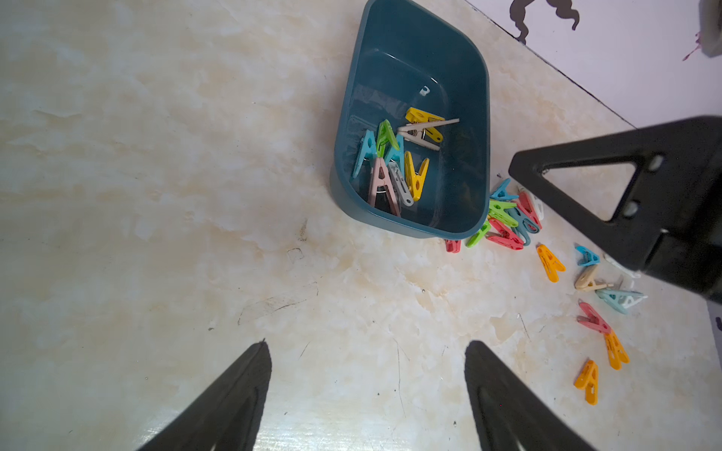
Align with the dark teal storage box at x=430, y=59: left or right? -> right
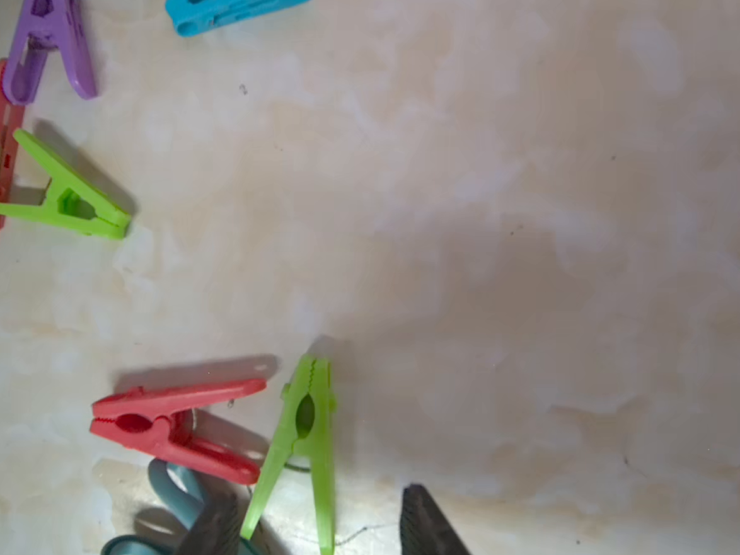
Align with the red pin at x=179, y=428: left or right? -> left
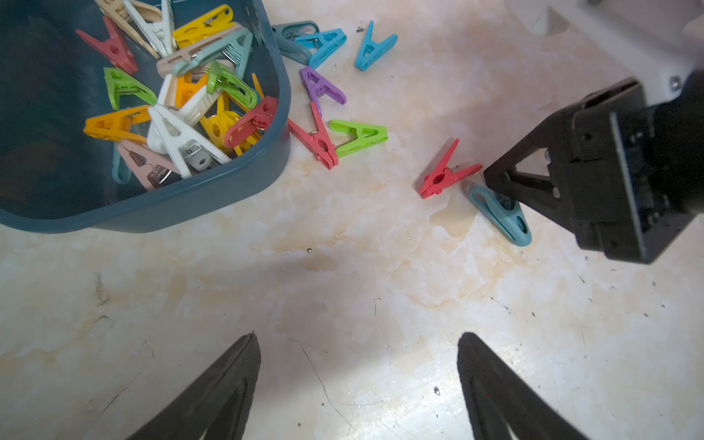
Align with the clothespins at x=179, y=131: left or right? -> left
